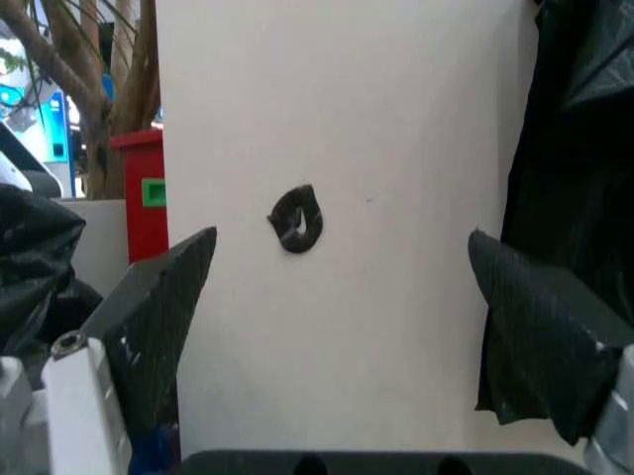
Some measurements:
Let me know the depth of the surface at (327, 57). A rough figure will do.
397 mm.
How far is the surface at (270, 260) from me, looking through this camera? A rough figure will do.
431 mm.
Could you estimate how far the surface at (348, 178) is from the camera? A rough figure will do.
409 mm.
